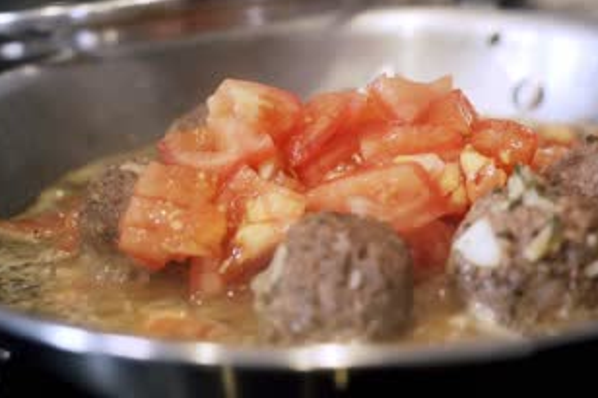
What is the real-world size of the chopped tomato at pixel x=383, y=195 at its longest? Estimated 41 millimeters.
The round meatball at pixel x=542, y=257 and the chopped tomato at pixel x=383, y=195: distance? ~63 millimeters
